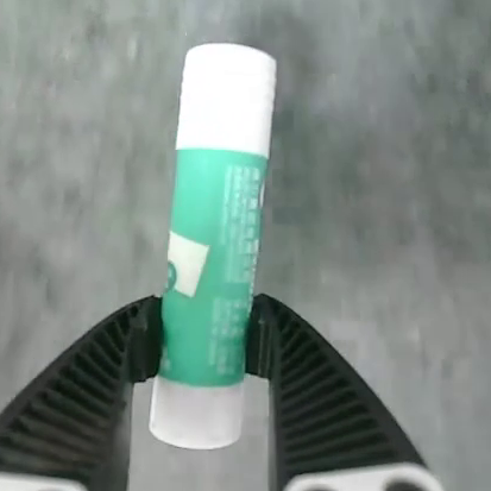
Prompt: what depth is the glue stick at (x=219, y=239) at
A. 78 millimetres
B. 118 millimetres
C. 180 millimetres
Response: B.

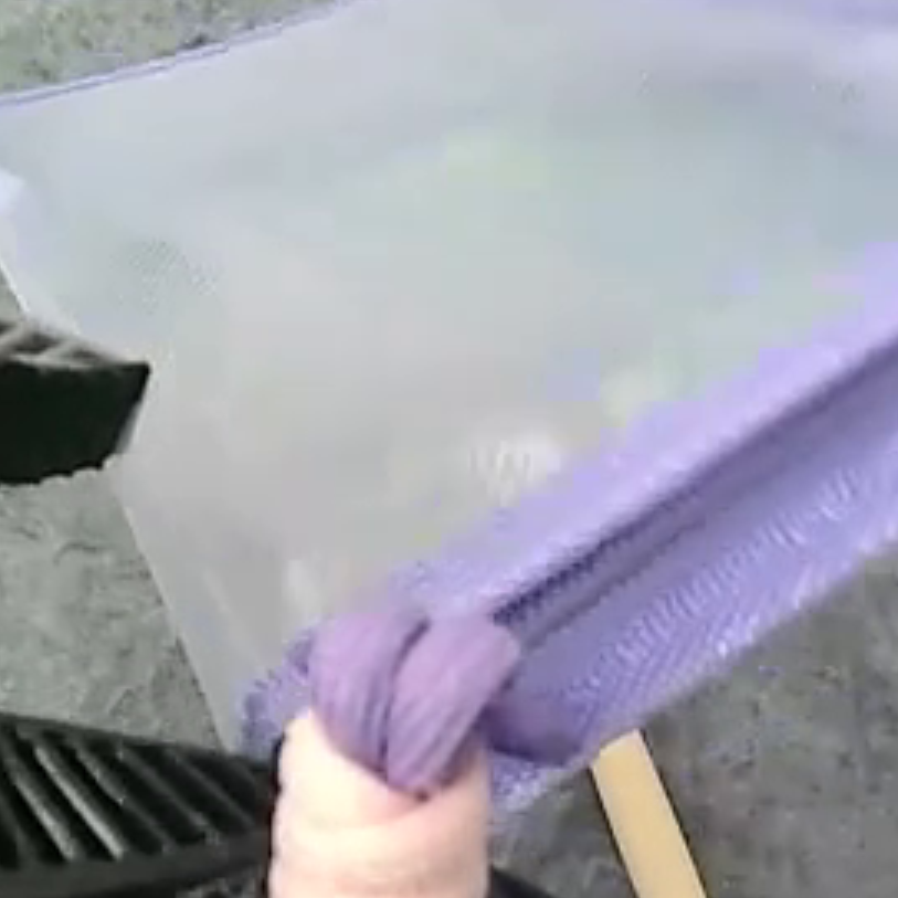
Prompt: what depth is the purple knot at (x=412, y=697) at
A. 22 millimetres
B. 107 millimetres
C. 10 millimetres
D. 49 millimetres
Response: B.

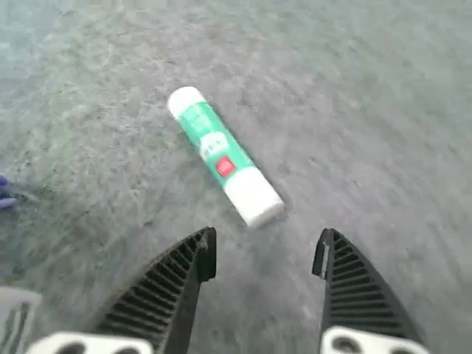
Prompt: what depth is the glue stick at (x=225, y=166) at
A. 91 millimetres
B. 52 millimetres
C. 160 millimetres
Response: C.

